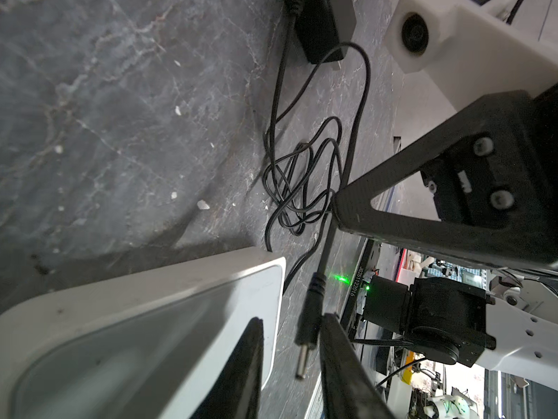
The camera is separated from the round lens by 5 inches.
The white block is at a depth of 5 inches.
